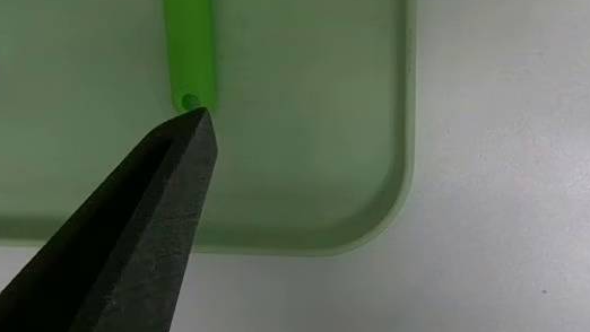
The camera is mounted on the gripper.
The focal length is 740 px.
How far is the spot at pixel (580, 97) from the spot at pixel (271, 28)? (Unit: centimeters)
10.6 cm
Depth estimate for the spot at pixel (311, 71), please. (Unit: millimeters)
250 mm
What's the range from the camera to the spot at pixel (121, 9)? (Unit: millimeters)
258 mm
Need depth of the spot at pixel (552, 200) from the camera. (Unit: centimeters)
24.5 cm
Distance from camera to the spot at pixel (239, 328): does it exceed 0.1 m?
Yep
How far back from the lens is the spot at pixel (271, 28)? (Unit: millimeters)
249 mm
